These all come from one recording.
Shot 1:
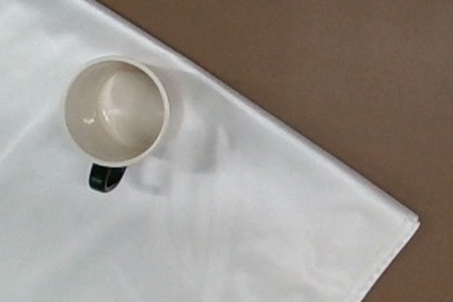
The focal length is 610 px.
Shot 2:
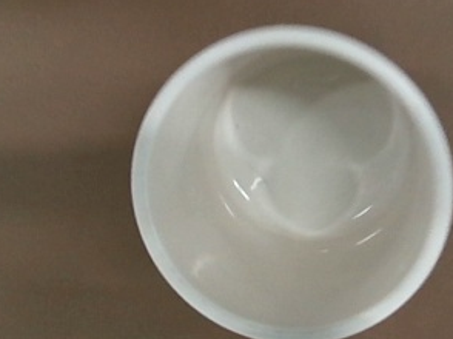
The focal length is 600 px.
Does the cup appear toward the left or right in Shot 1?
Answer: left
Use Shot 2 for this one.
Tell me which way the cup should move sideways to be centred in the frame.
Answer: left
